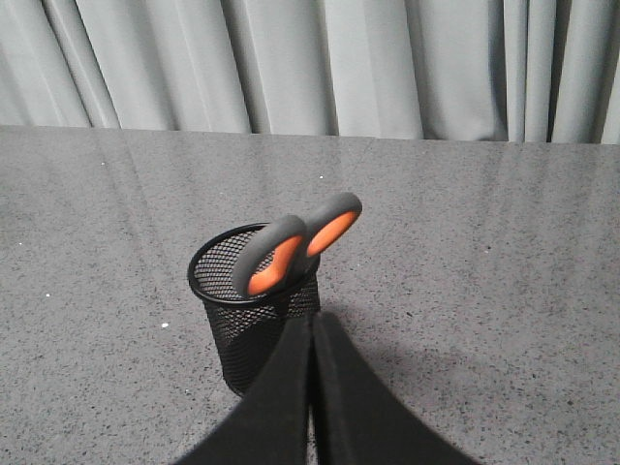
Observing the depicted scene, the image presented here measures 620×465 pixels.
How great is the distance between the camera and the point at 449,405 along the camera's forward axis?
12.52 inches

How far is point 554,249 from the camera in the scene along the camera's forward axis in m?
0.445

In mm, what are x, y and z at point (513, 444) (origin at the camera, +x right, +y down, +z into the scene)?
(121, 134, 290)

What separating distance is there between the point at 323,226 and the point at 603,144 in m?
0.528

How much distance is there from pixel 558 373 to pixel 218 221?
37.8 centimetres

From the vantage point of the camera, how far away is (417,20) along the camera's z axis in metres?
0.648

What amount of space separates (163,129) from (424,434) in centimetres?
86.2

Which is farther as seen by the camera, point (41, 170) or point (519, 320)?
point (41, 170)

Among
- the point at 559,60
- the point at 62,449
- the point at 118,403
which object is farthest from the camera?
the point at 559,60

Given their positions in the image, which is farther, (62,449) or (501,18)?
(501,18)

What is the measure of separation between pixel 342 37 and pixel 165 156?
32.5 centimetres

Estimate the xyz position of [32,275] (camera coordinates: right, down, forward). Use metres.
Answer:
(-0.297, 0.056, 0.505)

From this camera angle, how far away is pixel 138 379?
0.368m

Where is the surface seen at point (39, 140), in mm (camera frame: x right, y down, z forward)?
(-504, -150, 879)

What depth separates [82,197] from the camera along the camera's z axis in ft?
2.149

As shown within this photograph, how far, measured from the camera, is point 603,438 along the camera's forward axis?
0.287 meters

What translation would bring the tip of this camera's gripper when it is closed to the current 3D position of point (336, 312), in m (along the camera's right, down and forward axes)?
(0.019, 0.045, 0.289)

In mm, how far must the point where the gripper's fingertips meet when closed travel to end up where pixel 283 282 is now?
167

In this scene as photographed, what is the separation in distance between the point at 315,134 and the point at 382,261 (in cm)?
35.9

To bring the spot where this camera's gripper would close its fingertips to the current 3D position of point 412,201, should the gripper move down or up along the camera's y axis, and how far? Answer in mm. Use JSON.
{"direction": "up", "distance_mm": 57}

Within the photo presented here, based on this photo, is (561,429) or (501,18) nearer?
(561,429)

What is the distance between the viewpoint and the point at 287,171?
65.2 centimetres

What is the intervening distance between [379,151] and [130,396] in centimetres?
45.4

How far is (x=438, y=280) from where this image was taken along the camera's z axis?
426 millimetres

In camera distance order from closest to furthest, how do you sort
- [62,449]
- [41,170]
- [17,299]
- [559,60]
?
[62,449] → [17,299] → [559,60] → [41,170]

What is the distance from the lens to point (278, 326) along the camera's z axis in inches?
11.85

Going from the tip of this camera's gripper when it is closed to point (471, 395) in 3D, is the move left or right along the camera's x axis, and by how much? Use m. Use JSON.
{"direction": "right", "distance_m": 0.105}
